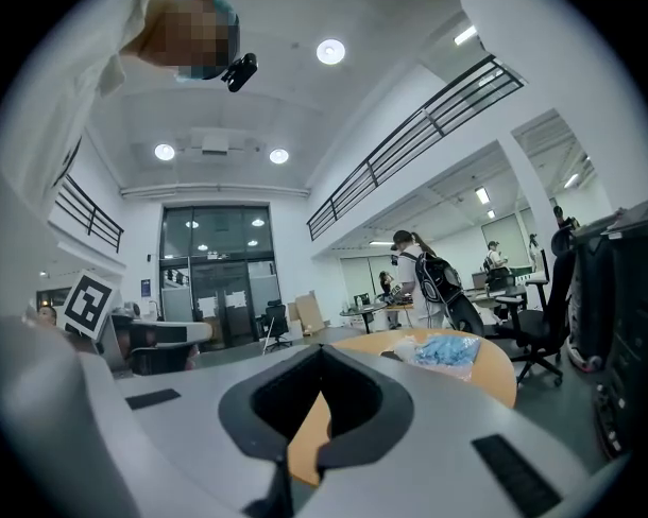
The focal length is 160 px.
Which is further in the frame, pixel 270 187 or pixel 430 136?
pixel 270 187

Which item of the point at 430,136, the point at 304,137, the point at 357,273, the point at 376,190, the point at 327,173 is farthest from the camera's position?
the point at 357,273

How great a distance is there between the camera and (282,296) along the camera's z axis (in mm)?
4578

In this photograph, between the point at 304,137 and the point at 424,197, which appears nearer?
the point at 424,197

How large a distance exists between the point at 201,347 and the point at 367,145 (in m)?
6.389

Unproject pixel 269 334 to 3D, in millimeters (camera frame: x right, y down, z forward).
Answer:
(-1183, 1628, 3148)

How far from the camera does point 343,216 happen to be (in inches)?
142.39

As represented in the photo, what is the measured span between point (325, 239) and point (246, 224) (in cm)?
257.5

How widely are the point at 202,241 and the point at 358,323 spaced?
5.383 metres

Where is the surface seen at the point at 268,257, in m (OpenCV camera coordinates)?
(-1.740, -0.056, 4.857)

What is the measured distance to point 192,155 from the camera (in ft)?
9.839

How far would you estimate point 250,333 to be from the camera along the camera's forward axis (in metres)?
4.059

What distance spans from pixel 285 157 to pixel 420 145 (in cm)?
321.0

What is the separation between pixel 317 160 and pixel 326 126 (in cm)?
113.0

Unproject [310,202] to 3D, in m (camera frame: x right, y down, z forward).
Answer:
(-0.464, -1.986, 5.436)

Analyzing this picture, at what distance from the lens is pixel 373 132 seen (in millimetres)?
2850

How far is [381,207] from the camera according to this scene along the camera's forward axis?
2.690 metres

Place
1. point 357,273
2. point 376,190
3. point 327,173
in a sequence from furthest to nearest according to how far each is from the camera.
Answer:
point 357,273
point 327,173
point 376,190

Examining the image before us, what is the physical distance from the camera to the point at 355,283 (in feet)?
19.614

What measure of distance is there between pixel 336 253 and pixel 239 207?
3.646m

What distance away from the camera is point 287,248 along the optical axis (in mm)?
4987

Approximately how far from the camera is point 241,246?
4.545 meters
